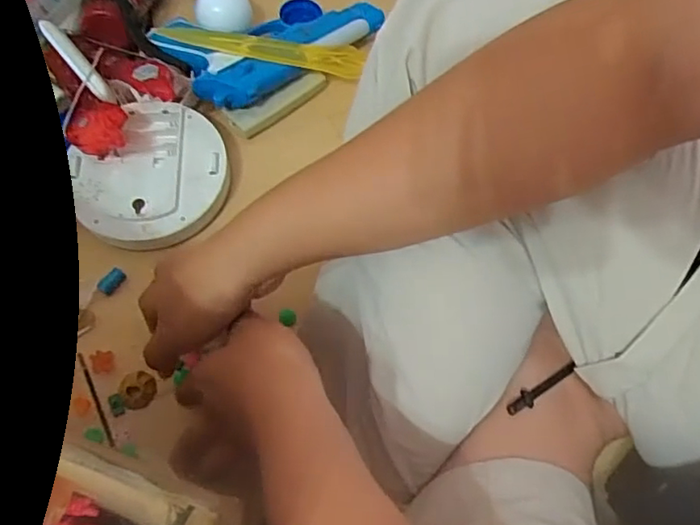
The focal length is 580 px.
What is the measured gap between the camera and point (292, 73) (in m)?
0.53

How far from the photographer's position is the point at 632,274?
0.32m

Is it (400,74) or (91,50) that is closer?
(400,74)

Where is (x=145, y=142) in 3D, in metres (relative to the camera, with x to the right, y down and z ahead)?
(-0.178, -0.105, 0.503)

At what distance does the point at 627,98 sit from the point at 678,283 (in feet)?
0.39

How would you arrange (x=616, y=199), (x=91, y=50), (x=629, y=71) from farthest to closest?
(x=91, y=50)
(x=616, y=199)
(x=629, y=71)

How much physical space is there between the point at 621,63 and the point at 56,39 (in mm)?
445

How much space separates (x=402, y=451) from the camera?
0.34 meters

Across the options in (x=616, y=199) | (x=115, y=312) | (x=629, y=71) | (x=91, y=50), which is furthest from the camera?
(x=91, y=50)

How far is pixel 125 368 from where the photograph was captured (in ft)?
1.45

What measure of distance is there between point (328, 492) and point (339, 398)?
0.15 m

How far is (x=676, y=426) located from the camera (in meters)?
0.33

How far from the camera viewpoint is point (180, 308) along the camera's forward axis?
33.6 cm

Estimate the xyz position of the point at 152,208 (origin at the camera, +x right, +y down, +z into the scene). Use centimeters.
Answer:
(-16.3, -4.4, 47.3)

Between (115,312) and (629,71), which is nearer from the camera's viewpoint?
(629,71)

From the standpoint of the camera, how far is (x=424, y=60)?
332mm

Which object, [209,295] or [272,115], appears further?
[272,115]

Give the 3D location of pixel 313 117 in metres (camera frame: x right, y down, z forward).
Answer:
(-0.035, -0.140, 0.557)

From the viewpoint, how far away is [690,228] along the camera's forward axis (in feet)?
1.02

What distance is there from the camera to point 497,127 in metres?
0.26

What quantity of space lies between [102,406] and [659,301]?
38.1 centimetres

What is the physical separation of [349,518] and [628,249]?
20.8 cm

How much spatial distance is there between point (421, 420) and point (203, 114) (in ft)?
1.14
